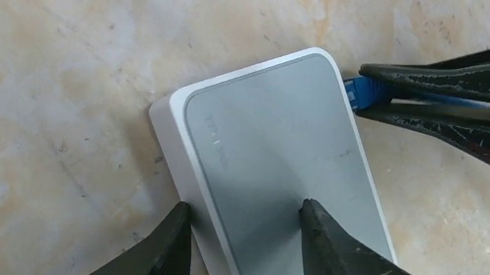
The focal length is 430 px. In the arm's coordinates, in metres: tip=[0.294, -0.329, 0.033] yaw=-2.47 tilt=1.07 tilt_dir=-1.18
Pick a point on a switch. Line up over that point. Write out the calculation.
Switch: pixel (269, 137)
Where the gripper would land: (250, 212)
Offset right in the picture ≈ 0.004 m
Offset up in the picture ≈ 0.025 m
Picture right, in the arm's axes = (cos(yaw), sin(yaw)) = (cos(-2.47), sin(-2.47)) = (-0.783, -0.622)
Picture up, in the arm's axes = (-sin(yaw), cos(yaw)) = (0.622, -0.783)
Move = offset right × picture right + offset up × picture up = 0.004 × (-0.783, -0.622) + 0.025 × (0.622, -0.783) = (0.012, -0.022) m
Target = tip + move = (0.294, -0.329) + (0.012, -0.022) = (0.306, -0.351) m
Distance to move = √(0.012² + (-0.022)²) = 0.025 m
Lined up before moving (within 0.02 m)? 0.025 ≥ 0.02, so no
